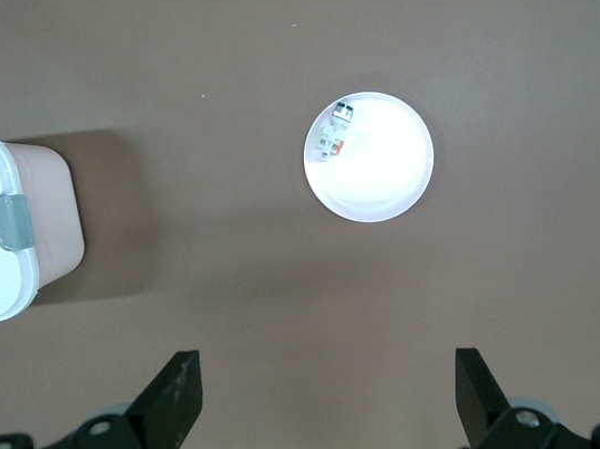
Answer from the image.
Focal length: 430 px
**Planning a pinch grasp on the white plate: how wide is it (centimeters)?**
18.6 cm

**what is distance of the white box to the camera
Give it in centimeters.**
50.6 cm or so.

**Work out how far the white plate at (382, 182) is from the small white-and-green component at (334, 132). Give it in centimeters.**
It's about 10.2 cm.

